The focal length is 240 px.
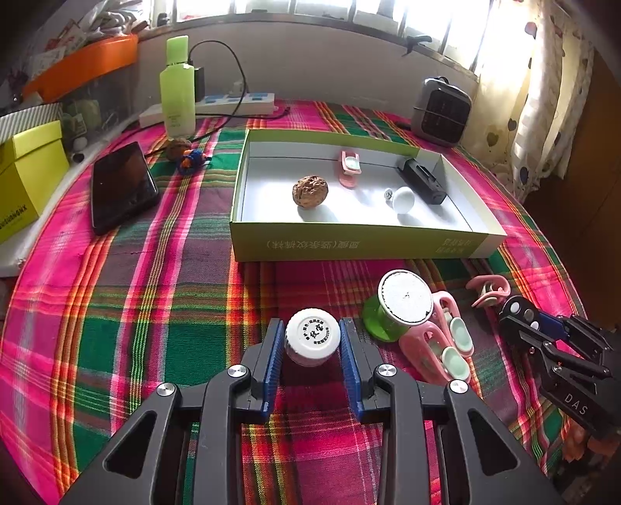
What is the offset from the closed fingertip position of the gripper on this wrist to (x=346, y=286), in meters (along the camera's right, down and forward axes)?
(0.024, -0.020, 0.025)

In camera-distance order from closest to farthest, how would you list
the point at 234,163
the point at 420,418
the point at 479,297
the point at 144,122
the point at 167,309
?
1. the point at 420,418
2. the point at 167,309
3. the point at 479,297
4. the point at 234,163
5. the point at 144,122

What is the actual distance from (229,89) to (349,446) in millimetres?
646

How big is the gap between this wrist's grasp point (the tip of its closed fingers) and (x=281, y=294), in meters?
0.028

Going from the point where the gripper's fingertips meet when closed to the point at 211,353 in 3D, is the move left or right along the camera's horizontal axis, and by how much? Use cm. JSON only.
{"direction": "left", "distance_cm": 5.4}

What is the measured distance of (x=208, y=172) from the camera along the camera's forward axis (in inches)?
8.38

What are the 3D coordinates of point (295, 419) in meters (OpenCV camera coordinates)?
(-0.008, 0.079, 0.103)

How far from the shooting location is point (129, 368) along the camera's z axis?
0.331ft

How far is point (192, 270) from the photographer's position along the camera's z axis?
147mm

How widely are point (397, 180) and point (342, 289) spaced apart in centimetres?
16.8

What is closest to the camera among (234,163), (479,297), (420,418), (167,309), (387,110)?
(420,418)

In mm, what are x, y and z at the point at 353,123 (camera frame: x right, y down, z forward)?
(78, -252, 371)

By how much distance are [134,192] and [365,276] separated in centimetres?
22.1

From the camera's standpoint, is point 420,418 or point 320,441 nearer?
point 420,418

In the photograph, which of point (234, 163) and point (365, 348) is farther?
point (234, 163)

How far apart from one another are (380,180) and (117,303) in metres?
0.269

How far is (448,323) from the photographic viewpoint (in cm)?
12.6

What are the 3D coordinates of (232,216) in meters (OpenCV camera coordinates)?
(-0.044, -0.027, 0.129)

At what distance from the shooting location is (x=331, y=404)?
0.361ft

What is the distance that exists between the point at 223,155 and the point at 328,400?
0.256 metres

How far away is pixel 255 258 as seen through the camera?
0.153m

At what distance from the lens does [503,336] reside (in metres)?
0.137

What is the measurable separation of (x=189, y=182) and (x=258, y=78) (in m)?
0.423

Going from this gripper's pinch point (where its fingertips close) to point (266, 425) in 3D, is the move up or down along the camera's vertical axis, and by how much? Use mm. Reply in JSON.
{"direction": "down", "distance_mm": 46}

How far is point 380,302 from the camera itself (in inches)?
4.56

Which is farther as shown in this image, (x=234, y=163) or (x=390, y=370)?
(x=234, y=163)

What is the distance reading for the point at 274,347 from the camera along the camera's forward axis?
0.096 meters
